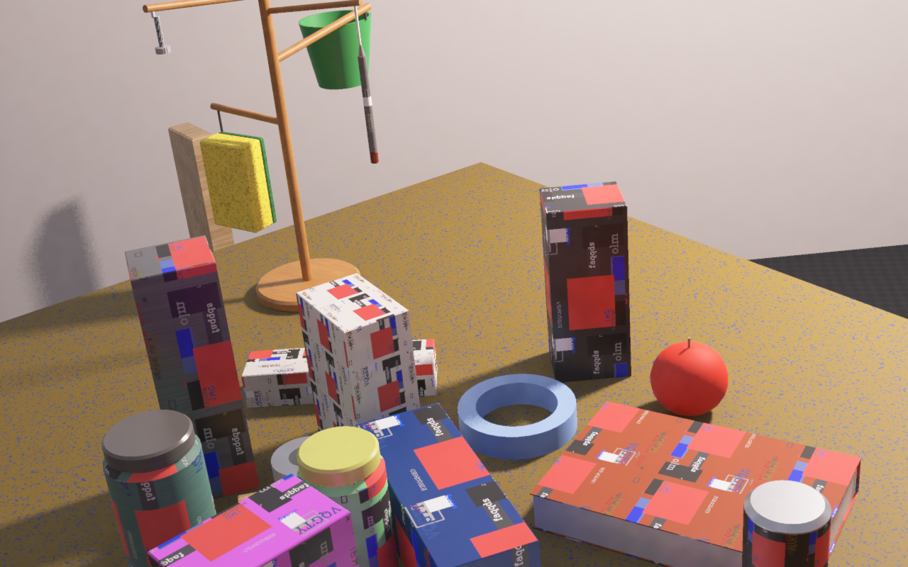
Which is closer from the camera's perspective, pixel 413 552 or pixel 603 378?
pixel 413 552

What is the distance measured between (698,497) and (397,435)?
0.802 ft

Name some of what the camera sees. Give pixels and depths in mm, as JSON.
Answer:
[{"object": "pen", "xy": [367, 105], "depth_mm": 1206}, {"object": "sponge", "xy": [238, 181], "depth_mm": 1313}]

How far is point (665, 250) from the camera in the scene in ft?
4.559

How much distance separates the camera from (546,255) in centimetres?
109.7

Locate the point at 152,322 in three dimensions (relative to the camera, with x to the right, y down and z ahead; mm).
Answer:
(-242, 32, 924)

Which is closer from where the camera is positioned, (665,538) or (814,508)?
(814,508)

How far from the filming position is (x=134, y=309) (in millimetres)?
1371

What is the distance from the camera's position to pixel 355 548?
0.709 meters

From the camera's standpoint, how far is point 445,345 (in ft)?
4.010

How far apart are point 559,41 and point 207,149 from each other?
195.7 cm

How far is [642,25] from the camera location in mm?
3114

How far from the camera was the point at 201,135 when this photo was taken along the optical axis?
2.652 meters

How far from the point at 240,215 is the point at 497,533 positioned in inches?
25.31

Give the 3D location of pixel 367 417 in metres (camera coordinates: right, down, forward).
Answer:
(-0.074, 0.115, 0.988)

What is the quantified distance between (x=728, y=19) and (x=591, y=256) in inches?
88.33

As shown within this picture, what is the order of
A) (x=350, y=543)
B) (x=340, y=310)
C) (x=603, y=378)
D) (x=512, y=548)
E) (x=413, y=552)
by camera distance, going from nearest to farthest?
(x=350, y=543) → (x=512, y=548) → (x=413, y=552) → (x=340, y=310) → (x=603, y=378)

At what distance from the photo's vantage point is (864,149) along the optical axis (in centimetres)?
329.6
